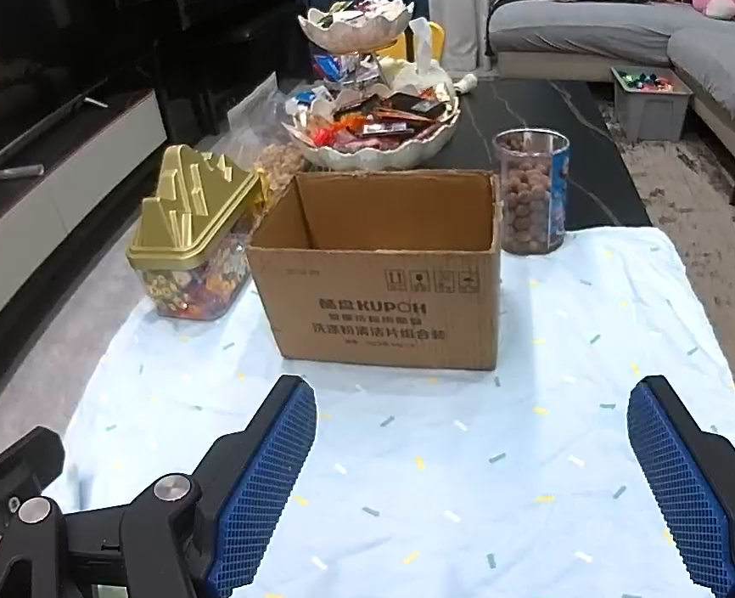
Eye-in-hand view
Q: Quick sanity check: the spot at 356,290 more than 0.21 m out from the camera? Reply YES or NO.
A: YES.
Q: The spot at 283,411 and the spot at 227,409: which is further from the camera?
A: The spot at 227,409.
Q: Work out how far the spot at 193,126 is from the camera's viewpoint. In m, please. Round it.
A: About 2.21 m.
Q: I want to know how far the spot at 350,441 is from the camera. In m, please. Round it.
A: About 0.48 m.
